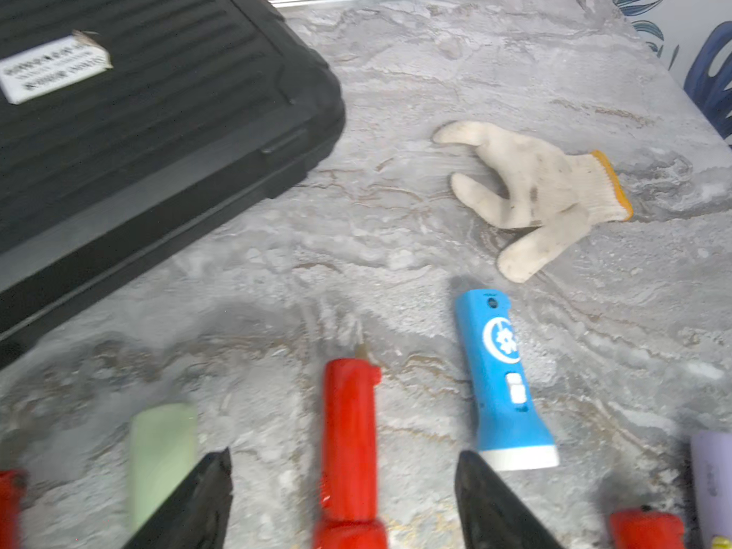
Operator: Is the fingertip distance to the red flashlight near (349, 439) shorter than 0.057 m?
Robot: No
